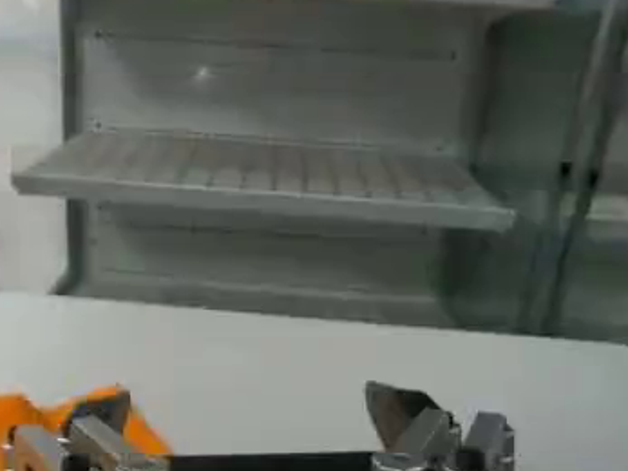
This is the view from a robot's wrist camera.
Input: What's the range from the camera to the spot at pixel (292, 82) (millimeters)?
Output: about 1353mm
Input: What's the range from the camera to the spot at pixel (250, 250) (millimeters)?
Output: about 1453mm
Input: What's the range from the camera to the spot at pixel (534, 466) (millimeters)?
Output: about 381mm
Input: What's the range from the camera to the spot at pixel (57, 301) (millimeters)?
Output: about 505mm
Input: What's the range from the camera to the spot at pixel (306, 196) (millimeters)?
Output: about 1063mm
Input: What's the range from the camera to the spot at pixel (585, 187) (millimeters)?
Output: about 969mm
